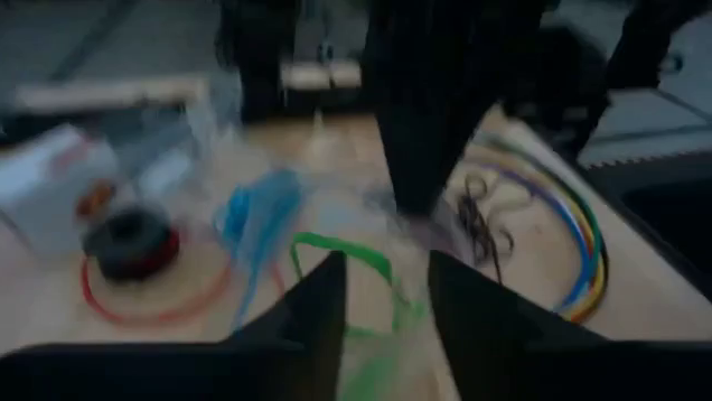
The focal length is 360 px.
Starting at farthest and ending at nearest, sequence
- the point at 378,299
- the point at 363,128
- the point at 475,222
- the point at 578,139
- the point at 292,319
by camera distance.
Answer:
1. the point at 578,139
2. the point at 363,128
3. the point at 475,222
4. the point at 378,299
5. the point at 292,319

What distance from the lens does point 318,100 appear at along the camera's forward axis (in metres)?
0.525

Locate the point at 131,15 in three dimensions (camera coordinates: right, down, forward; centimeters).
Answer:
(-202.4, -167.1, 326.1)

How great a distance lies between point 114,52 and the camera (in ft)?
8.622

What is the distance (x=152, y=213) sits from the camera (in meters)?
0.320

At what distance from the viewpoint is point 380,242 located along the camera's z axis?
0.348m

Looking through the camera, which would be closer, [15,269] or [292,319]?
[292,319]

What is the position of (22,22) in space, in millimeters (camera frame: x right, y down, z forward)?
(-2791, -1487, 3051)

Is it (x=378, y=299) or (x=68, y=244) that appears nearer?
(x=378, y=299)

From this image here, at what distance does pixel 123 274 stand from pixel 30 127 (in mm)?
316

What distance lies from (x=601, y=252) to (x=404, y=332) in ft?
0.673

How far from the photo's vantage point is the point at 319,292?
0.077 m

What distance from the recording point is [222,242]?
32.1 centimetres

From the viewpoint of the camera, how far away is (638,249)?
340 mm

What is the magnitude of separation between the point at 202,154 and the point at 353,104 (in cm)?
24.2

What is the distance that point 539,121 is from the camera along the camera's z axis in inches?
20.62

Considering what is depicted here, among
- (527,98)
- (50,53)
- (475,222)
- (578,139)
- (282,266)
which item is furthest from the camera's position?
(50,53)

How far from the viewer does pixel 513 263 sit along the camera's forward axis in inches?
12.91

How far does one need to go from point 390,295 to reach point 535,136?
13.15 inches

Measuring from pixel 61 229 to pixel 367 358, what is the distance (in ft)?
0.971

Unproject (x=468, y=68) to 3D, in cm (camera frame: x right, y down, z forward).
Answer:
(4.3, -5.0, 13.7)

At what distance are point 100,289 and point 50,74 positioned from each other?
9.329 feet
